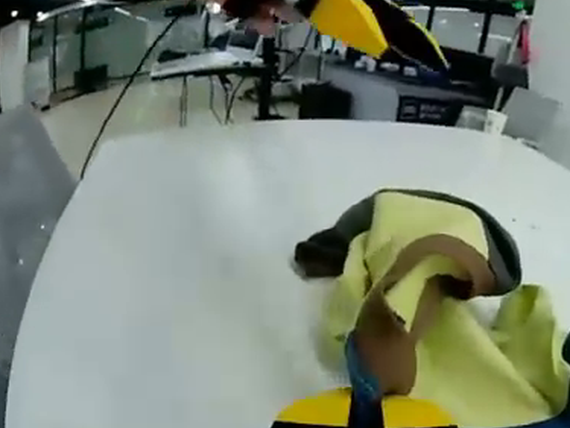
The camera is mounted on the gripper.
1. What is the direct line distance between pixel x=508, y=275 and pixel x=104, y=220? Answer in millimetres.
About 402 millimetres
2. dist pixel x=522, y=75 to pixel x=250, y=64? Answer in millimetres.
About 2311 millimetres
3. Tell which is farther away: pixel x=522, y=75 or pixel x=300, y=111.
Pixel x=300, y=111
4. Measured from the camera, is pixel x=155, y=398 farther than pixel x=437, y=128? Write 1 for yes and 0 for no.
0
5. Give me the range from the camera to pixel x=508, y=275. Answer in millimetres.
About 178 millimetres
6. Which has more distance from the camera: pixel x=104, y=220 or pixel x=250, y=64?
Pixel x=250, y=64
